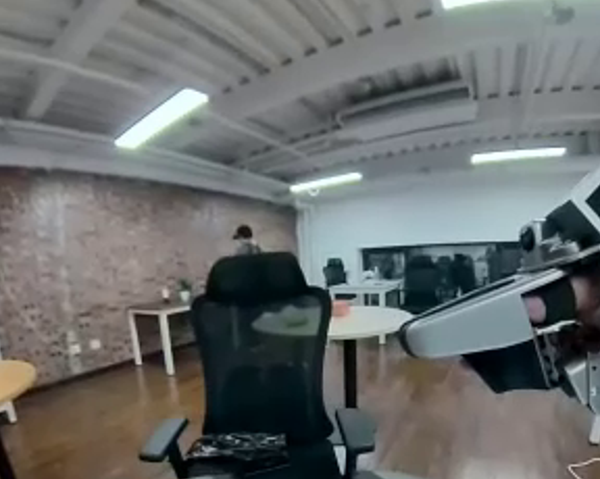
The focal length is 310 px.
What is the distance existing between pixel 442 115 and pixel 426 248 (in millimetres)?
2649

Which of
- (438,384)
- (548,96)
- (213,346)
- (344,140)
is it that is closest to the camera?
(213,346)

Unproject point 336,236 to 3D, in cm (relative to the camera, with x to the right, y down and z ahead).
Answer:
(70.8, -7.2, 618.6)

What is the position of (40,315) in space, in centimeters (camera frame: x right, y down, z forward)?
(-267.1, 65.4, 259.6)

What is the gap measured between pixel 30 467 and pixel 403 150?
6.142 meters

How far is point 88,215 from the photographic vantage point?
3.258 metres

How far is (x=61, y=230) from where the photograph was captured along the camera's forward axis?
9.700 ft

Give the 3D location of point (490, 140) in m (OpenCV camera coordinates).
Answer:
(3.010, -1.687, 4.704)

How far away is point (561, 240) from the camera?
18.2 centimetres

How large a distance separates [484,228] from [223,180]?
429.9 centimetres

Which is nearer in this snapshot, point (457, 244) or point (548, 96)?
point (548, 96)

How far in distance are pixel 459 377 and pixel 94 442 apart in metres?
3.053

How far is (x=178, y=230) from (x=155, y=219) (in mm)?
398

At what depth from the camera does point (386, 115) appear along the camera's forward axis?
11.066 feet

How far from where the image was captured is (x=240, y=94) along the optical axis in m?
3.194

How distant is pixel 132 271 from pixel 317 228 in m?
3.711

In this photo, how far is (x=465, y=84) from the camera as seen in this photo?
2.910 meters

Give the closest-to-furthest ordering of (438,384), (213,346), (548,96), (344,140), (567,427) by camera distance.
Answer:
(213,346), (567,427), (438,384), (548,96), (344,140)

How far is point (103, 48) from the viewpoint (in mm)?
2195

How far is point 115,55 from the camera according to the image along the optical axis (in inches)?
91.39

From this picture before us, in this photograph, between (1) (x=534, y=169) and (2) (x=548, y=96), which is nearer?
(2) (x=548, y=96)

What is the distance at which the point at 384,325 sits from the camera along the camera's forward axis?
1.604 m

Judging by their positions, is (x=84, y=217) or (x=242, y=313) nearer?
(x=242, y=313)
